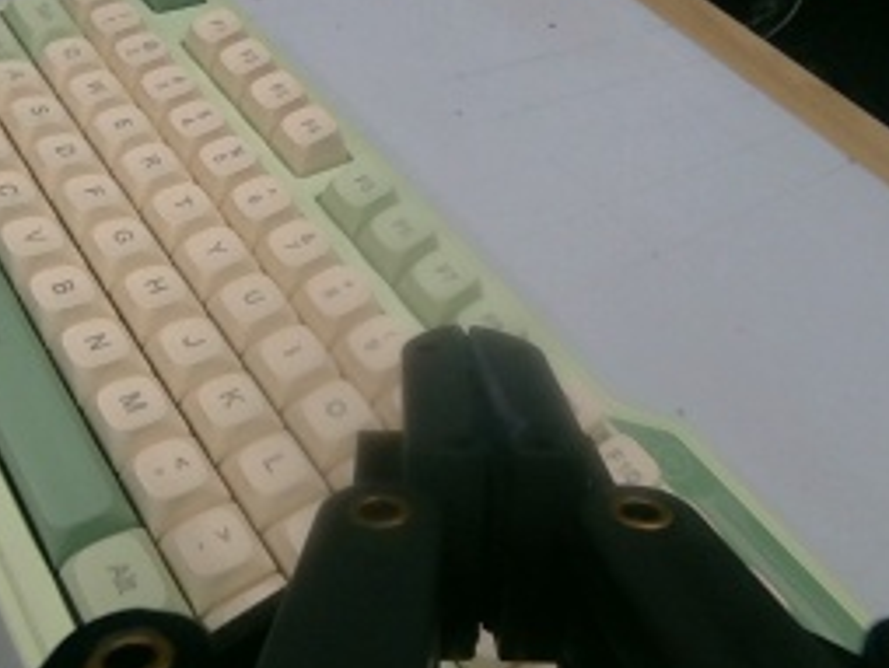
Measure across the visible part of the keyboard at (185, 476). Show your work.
Actual size ≈ 14.6 cm
Opposite edges: (17, 653), (437, 212)
Size in the image = √((437 - 17)² + (653 - 212)²) = 609 px
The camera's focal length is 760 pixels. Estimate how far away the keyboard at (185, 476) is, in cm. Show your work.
Distance = focal length · actual size / size in the image = 760 · 14.6 / 609 = 18.2 cm
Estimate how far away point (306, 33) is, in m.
0.33
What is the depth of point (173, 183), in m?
0.21
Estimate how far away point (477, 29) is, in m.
0.36
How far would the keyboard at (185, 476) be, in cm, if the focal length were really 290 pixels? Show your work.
Distance = focal length · actual size / size in the image = 290 · 14.6 / 609 = 7.0 cm
